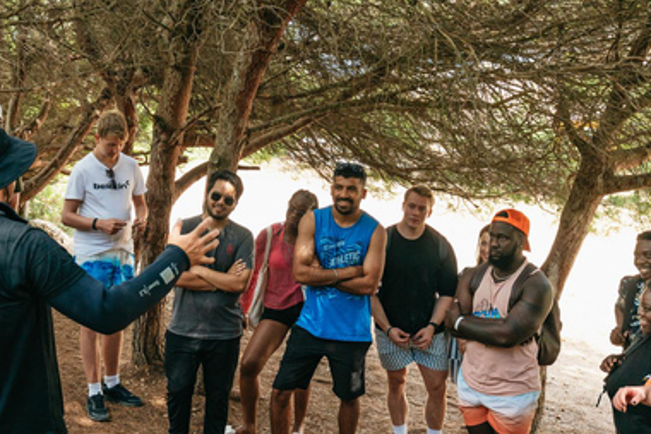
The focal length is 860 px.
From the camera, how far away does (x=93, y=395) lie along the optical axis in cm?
623

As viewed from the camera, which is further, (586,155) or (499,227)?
(586,155)

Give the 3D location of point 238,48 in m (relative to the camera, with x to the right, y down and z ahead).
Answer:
(-0.68, -1.31, 6.69)

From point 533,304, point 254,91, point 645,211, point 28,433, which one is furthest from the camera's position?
point 645,211

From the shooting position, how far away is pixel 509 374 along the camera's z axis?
5066 millimetres

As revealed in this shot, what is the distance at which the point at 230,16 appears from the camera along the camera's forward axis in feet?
20.5

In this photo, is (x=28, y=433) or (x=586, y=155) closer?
(x=28, y=433)

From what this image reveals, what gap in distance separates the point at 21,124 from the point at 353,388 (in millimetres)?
6356

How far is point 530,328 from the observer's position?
5045mm

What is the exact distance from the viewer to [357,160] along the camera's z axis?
8.74 metres

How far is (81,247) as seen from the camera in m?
6.14

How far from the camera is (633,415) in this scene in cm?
431

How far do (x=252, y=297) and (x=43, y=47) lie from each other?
9.36 feet

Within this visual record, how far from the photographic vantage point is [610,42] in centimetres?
601

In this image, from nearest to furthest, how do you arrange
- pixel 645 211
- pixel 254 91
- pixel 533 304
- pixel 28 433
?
pixel 28 433, pixel 533 304, pixel 254 91, pixel 645 211

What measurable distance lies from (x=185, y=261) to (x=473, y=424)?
2.99 m

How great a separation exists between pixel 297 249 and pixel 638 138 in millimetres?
2963

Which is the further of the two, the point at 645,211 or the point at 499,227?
the point at 645,211

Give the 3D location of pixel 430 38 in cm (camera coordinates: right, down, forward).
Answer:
(69, -118, 572)

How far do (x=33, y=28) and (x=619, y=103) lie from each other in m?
4.52

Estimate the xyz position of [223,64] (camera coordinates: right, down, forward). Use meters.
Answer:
(-0.89, -1.33, 7.47)

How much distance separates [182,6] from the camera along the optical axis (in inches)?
256

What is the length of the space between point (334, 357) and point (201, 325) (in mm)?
881
